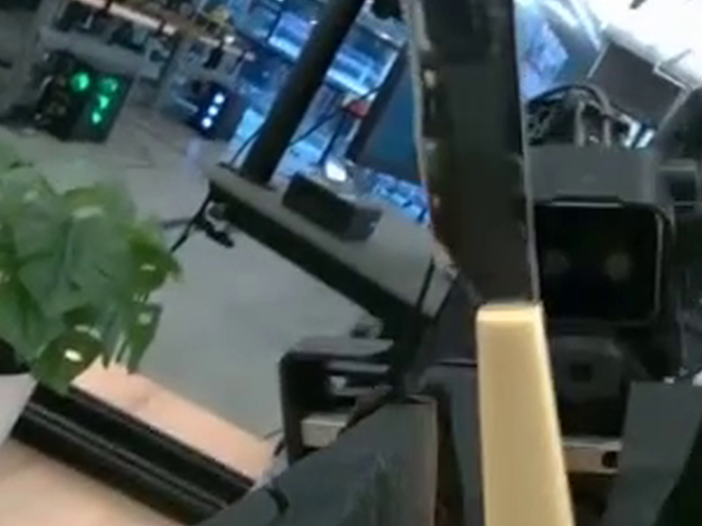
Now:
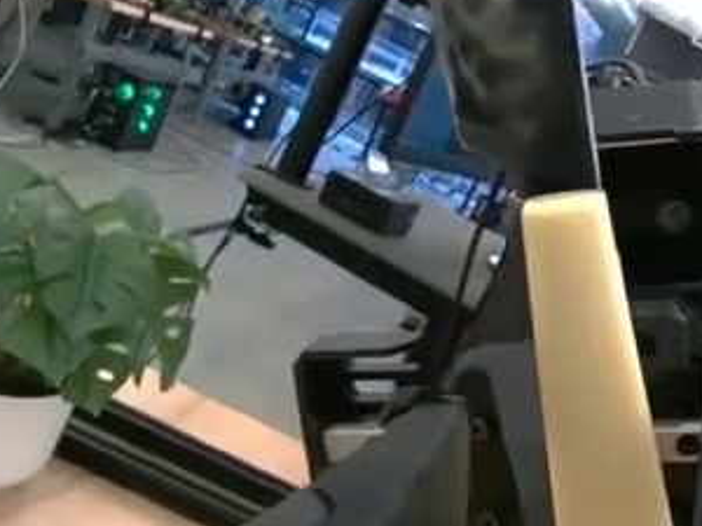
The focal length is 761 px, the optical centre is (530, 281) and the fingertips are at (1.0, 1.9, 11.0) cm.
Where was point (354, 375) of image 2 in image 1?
[332, 372]
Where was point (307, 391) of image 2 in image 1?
[289, 384]
